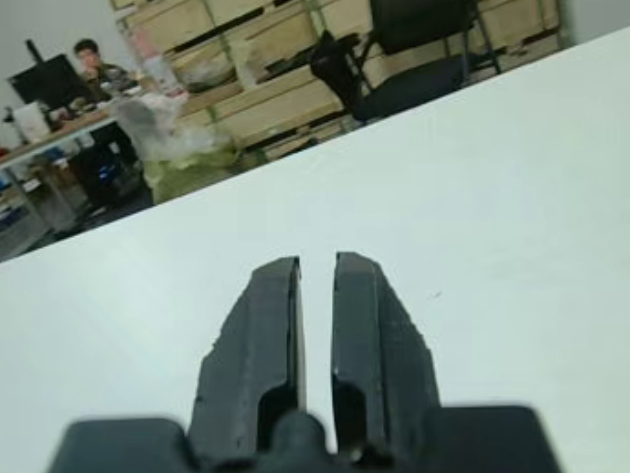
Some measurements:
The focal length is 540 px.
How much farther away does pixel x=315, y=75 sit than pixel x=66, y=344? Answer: 70.9 inches
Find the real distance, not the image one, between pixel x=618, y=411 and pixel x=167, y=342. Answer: 11.2 inches
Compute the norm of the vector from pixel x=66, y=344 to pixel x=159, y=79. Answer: 100.7 inches
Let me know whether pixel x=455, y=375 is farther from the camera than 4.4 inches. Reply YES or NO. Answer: YES
